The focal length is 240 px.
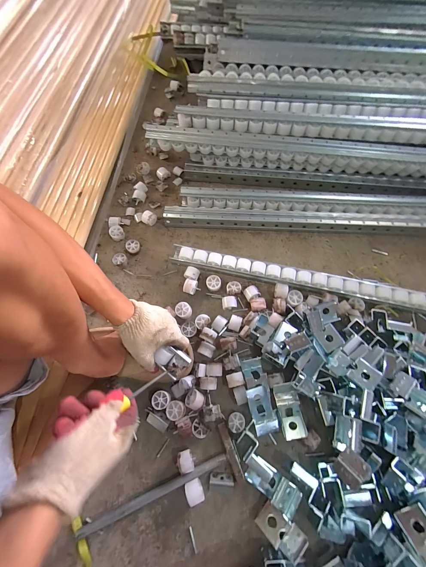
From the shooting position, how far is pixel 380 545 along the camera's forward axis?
0.398 m

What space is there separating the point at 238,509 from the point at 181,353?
0.303m

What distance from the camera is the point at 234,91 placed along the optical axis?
26.05 inches

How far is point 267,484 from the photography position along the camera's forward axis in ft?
1.490

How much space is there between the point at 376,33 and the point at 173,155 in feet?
2.100

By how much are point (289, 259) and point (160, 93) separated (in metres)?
0.795

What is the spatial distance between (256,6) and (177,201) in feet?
2.011

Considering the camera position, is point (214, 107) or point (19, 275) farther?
point (214, 107)

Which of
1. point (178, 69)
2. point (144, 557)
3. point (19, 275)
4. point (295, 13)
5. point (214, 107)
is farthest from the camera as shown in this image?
point (178, 69)

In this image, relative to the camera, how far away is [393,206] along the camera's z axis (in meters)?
0.648

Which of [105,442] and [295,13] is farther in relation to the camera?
[295,13]

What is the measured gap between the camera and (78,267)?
35.5cm

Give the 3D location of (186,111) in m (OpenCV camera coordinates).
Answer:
(-0.069, -0.439, 0.625)

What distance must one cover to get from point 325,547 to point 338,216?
2.254ft

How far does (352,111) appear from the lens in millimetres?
604

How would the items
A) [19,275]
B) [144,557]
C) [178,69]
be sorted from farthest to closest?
[178,69] > [144,557] > [19,275]

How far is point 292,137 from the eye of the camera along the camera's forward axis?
0.618 m

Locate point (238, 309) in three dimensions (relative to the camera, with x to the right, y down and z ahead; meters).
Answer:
(0.060, 0.061, 0.585)

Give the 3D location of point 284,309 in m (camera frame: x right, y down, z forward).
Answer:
(0.164, 0.060, 0.558)

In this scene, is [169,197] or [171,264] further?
[169,197]

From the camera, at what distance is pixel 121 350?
1.570 ft

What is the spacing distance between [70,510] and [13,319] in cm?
17.6

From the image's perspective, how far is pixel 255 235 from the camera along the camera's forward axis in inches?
26.38
